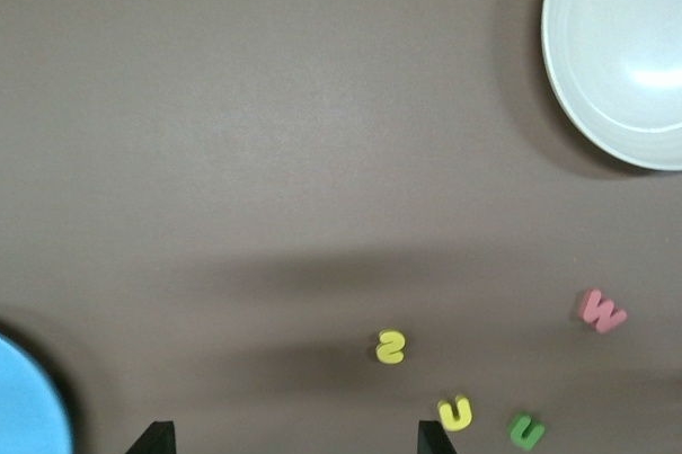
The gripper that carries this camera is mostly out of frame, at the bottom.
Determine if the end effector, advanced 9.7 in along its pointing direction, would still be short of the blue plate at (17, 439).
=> No
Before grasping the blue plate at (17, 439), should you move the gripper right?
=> No
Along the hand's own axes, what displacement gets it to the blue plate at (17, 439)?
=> 8.7 in left / 3.2 in down / 6.0 in forward
